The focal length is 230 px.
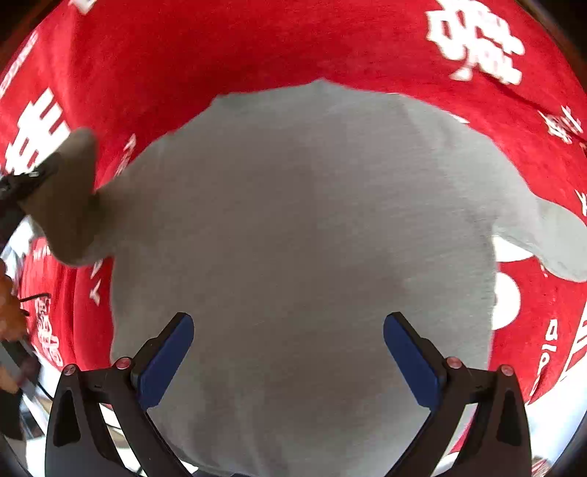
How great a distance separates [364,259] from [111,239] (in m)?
0.319

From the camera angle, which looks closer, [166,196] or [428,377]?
[428,377]

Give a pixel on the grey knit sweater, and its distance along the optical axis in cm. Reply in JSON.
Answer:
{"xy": [305, 239], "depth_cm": 19.2}

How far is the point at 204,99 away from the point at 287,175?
0.207m

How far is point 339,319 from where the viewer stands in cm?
17.0

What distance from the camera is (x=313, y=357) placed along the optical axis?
6.46 inches

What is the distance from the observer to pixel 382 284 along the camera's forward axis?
171 millimetres

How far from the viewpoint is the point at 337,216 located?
19.3 centimetres

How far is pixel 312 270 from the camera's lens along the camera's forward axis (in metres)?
0.184

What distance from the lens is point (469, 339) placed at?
0.143 m

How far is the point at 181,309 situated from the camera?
0.636ft

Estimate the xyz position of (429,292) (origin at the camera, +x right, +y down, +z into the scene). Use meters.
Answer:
(0.120, 0.036, 0.161)

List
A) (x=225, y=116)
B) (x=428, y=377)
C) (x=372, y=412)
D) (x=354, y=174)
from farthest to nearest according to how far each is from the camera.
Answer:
(x=225, y=116), (x=354, y=174), (x=372, y=412), (x=428, y=377)

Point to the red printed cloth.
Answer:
[257, 48]

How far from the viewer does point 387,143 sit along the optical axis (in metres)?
0.206

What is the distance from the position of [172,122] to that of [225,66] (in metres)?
0.139

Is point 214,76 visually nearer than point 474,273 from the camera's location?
No

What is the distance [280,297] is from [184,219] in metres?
0.130

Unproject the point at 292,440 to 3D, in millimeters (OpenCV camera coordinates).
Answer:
(4, 176, 154)
